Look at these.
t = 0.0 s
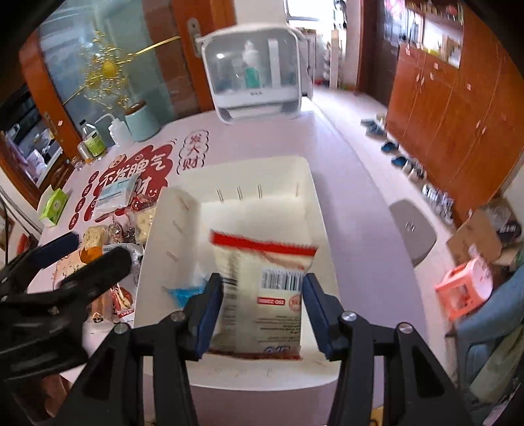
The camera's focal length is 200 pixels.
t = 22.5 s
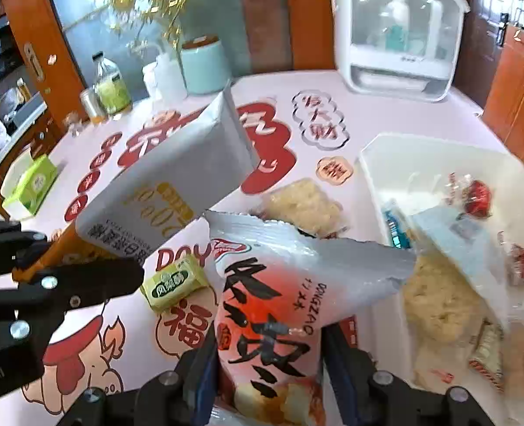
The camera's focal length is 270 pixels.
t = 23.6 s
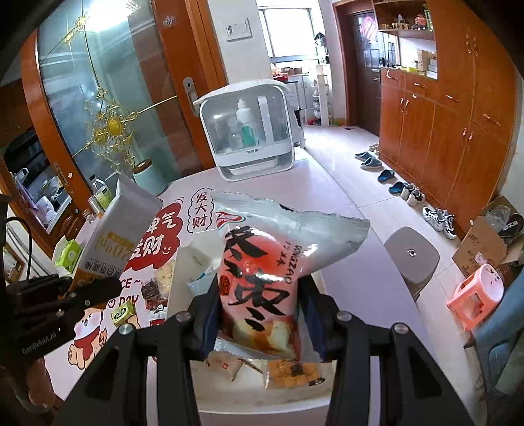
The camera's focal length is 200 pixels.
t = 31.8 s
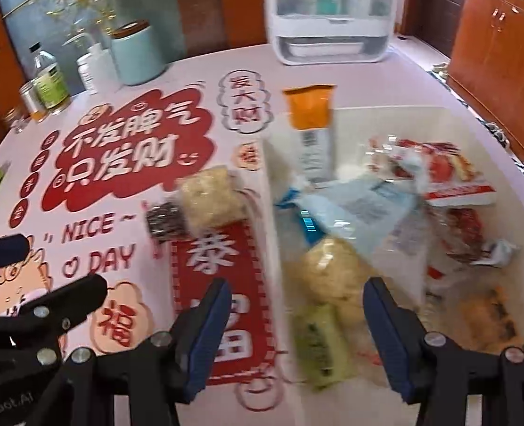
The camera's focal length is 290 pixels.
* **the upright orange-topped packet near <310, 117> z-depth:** 271 millimetres
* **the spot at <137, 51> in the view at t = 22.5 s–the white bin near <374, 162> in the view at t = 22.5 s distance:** 682 millimetres
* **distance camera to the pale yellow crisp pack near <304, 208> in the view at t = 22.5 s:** 280 millimetres
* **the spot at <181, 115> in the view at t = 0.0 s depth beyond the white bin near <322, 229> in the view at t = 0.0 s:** 438 millimetres
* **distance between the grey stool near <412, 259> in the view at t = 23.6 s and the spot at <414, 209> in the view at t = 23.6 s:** 977 millimetres
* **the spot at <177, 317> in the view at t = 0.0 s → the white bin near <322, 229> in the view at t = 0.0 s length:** 204 millimetres
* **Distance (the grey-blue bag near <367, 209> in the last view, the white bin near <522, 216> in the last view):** 160 millimetres
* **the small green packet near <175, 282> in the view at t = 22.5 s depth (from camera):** 256 millimetres
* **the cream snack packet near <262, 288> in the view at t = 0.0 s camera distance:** 105 millimetres
